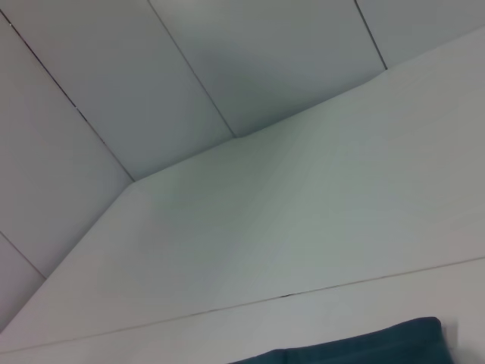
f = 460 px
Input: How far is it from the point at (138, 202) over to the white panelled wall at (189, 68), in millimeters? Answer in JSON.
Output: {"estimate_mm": 346}
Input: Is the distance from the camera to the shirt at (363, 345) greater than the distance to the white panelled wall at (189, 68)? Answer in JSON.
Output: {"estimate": false}
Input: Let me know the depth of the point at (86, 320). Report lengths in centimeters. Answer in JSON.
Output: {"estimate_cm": 75.9}
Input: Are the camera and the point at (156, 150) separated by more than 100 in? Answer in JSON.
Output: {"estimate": false}
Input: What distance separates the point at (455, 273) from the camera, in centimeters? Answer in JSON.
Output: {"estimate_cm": 41.4}
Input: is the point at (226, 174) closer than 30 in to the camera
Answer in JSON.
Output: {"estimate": false}
